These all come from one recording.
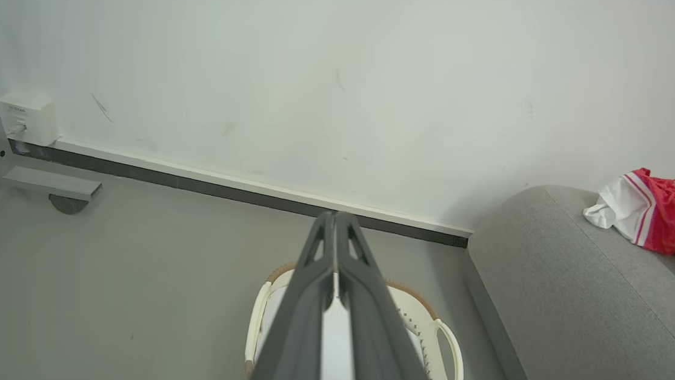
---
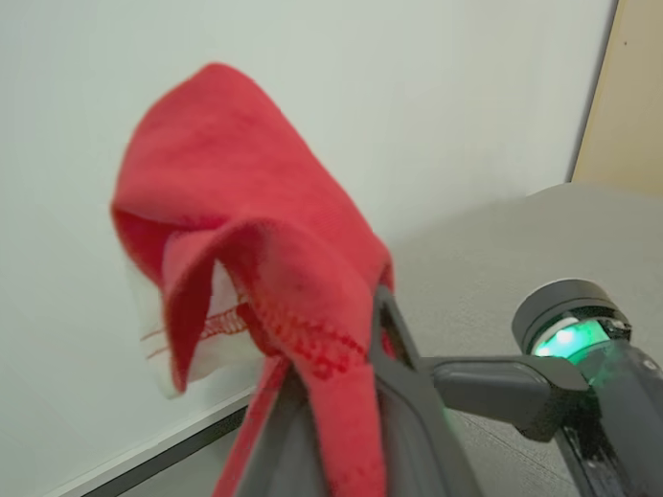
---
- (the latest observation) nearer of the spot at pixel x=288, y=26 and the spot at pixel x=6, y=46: the spot at pixel x=6, y=46
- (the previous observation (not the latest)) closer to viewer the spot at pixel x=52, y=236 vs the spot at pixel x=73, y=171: the spot at pixel x=52, y=236
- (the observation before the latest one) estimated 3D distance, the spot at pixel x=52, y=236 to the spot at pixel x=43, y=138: 9 inches
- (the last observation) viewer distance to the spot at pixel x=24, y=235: 20 inches
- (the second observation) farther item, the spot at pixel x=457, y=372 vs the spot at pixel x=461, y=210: the spot at pixel x=461, y=210
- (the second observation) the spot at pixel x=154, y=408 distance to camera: 28 inches
